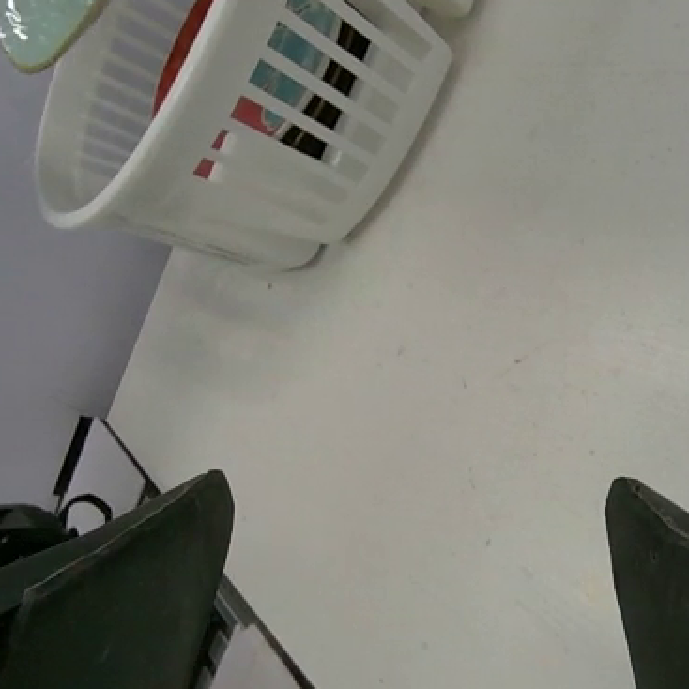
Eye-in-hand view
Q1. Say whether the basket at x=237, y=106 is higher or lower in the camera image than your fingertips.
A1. higher

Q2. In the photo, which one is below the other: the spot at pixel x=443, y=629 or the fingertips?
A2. the spot at pixel x=443, y=629

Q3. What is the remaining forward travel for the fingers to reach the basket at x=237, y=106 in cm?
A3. about 32.2cm

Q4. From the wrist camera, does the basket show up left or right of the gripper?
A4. left

